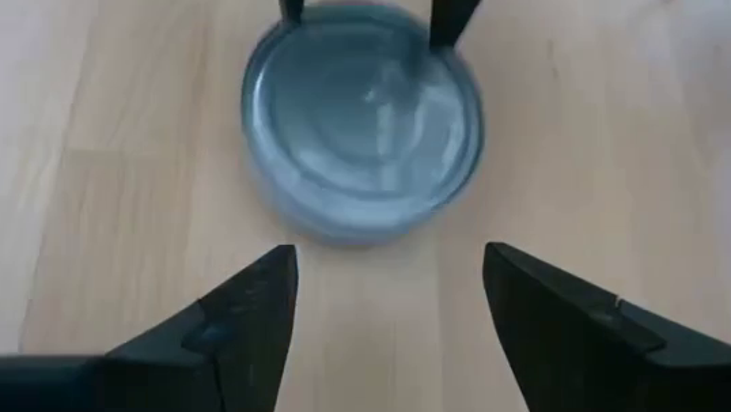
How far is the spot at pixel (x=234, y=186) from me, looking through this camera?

16.1 cm

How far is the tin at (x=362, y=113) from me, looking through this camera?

14.5 cm

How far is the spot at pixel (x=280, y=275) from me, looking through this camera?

8.8 cm

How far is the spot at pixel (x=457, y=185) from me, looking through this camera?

14.6 cm

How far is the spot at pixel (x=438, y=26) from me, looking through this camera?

14.2 cm

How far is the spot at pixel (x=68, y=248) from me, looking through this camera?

14.2 cm

